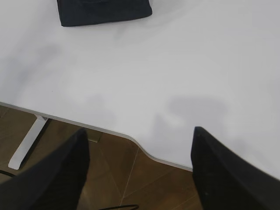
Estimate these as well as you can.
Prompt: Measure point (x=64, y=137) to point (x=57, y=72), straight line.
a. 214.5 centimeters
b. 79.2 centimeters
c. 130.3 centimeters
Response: b

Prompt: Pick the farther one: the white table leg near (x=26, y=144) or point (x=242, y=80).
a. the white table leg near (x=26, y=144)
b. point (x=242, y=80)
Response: a

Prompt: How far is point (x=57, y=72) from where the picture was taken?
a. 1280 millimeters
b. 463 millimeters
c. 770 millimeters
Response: b

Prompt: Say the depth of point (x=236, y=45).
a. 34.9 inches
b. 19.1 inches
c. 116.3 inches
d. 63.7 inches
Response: b

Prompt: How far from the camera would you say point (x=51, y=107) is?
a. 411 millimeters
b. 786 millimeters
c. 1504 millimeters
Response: a

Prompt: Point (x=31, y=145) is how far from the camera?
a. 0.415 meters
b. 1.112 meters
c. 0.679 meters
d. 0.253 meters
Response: b

